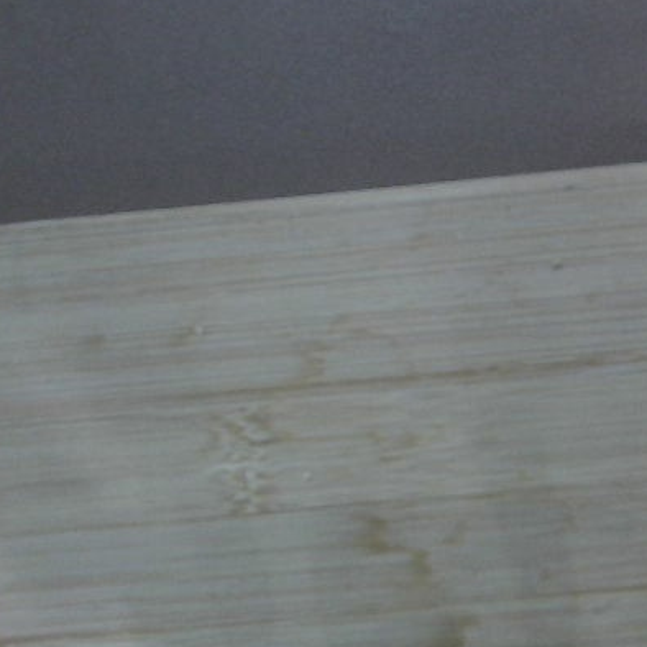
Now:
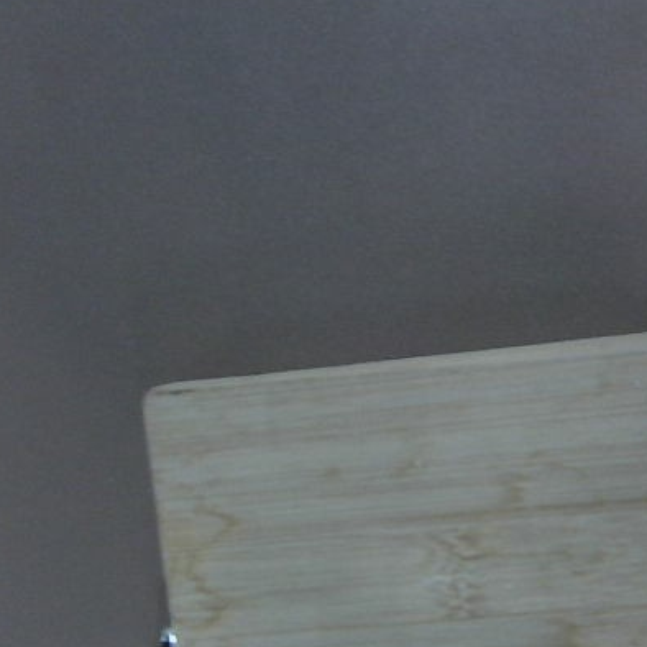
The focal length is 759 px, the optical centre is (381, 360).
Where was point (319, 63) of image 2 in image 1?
out of view
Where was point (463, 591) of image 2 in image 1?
[252, 482]
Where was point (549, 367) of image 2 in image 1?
[355, 214]
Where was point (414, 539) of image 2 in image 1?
[194, 420]
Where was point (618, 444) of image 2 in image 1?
[435, 307]
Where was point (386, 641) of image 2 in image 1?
[161, 542]
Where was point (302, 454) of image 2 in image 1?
[58, 316]
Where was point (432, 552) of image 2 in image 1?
[216, 436]
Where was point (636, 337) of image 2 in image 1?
[459, 182]
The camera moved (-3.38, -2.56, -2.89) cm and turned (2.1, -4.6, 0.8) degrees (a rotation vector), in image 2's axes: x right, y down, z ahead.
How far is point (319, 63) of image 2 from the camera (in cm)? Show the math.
Same point in image 1: out of view, so can't triangulate
Depth by eye ≈ 20.2 cm
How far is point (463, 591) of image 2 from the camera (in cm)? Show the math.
Same point in image 1: (252, 482)
Lens distortion: small
With the camera's turn undone = (252, 482) rotated by (-2.1, 4.6, -0.8) degrees = (315, 511)
Parallax in x = 315 − 463 = -148 px
Pixels from centre = 315 − 381 = -66 px
Depth = (focal length × move right − pixels from centre × move ahead) / parallax = (759 × (-3.38) − (-66) × (-2.89)) / (-148) = (-2565.42 − 190.74) / (-148) = -2756.16 / (-148) = 18.6 cm
